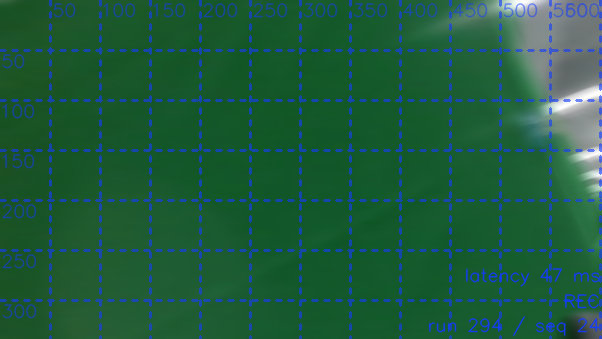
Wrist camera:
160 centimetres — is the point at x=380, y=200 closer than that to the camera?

yep

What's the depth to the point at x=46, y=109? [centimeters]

78 centimetres

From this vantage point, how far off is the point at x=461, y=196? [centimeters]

69 centimetres

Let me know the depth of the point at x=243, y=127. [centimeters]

74 centimetres

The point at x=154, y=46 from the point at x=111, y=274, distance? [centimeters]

22 centimetres

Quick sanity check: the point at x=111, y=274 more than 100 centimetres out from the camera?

nope

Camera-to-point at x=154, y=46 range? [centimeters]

76 centimetres

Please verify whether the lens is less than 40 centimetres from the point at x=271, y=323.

nope

